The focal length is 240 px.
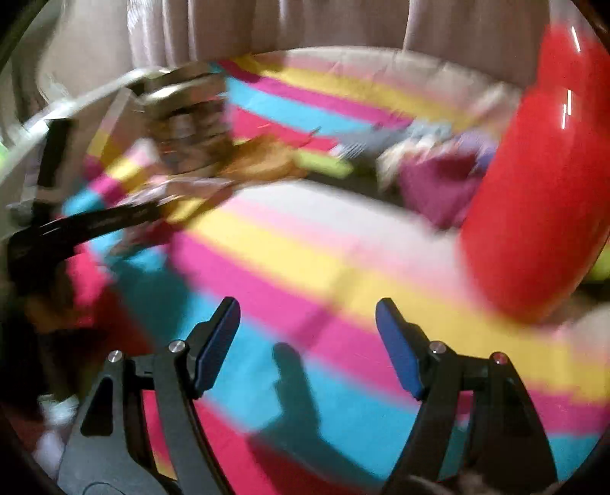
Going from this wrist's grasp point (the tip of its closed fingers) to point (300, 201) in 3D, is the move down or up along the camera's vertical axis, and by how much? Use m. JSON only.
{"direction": "up", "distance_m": 0.080}

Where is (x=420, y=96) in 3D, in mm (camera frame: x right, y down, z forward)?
(203, -263, 335)

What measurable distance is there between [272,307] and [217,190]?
0.579 feet

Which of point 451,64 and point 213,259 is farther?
point 451,64

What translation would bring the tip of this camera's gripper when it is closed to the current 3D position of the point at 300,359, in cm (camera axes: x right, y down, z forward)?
(-0.6, 4.2, 1.4)

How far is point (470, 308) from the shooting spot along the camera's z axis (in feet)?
0.515

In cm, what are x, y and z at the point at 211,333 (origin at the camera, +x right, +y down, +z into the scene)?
(-3.8, 3.6, 8.1)

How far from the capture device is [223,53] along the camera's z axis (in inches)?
15.87

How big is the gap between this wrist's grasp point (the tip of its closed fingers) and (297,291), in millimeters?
52

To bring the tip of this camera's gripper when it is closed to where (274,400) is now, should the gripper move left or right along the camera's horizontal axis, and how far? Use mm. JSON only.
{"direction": "left", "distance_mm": 22}

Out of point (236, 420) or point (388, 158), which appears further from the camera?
point (388, 158)

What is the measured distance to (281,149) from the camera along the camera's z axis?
12.26 inches

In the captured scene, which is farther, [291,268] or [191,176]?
[191,176]

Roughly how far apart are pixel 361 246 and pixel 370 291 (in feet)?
0.156

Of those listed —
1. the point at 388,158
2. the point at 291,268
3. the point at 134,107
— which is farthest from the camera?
the point at 134,107

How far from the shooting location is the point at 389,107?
0.373m

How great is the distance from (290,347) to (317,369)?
0.079ft

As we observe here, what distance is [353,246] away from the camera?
0.693 feet

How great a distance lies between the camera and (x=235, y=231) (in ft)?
0.760

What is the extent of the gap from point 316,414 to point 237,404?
50mm

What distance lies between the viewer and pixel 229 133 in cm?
31.0

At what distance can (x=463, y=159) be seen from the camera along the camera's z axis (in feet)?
0.789

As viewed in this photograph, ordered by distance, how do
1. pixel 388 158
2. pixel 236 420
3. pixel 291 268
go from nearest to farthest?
pixel 236 420, pixel 291 268, pixel 388 158

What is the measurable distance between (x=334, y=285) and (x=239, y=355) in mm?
89

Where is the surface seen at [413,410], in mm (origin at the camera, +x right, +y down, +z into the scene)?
(67, 108, 111)

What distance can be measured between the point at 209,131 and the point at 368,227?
0.240 m

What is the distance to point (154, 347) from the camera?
0.143 metres
